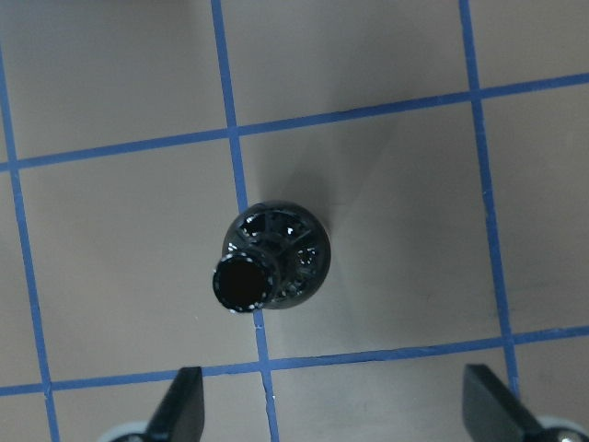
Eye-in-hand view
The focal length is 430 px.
Question: In the actual world, the surface at <550, 84> is how far from the surface at <368, 327>? No need to be exact. Answer in a sentence.
Answer: It's about 29 cm.

Question: Compute the depth of the surface at <368, 327> in camera coordinates. No need to be exact. Tell me briefly.
Answer: 43 cm or so.

Question: what is distance of the surface at <22, 321> to the camera
No need to be exact. Answer in a sentence.
Answer: It's roughly 46 cm from the lens.

Question: From the viewpoint of this shot, is the surface at <139, 376> under 90 cm away? (Y/N)
Answer: Y

